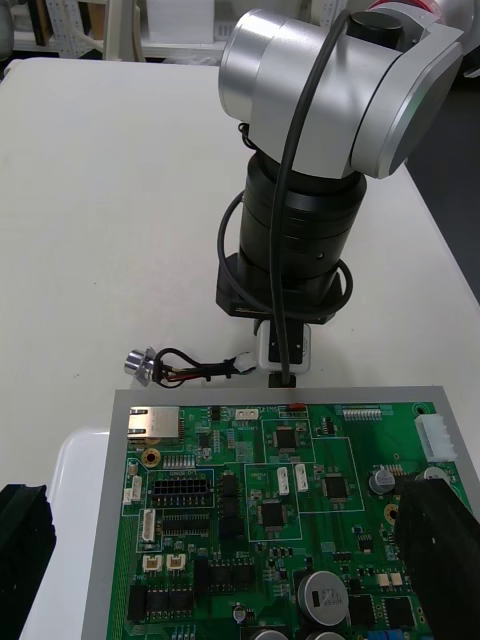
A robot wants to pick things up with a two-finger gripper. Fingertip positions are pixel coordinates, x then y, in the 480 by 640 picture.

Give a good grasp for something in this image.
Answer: [[403, 443], [462, 434]]

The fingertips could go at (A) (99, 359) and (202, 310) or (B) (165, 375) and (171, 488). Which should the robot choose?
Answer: B

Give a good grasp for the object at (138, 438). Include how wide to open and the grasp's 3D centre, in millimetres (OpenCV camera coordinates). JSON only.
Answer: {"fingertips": [[150, 466], [159, 394]], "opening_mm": 38, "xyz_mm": [-42, 56, 201]}

